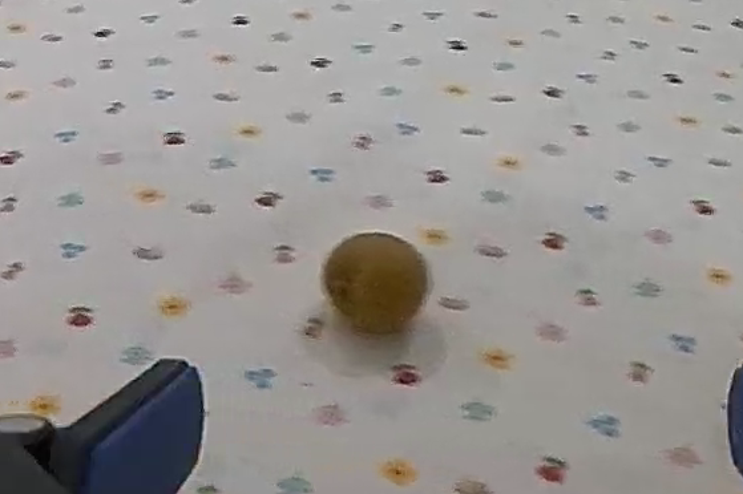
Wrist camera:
Prompt: The brown fruit at [374, 275] — how wide is it in reality, in m? Round it.
Response: 0.03 meters

Prompt: depth from camera for the brown fruit at [374, 275]
I need it in m. Round it.
Response: 0.25 meters

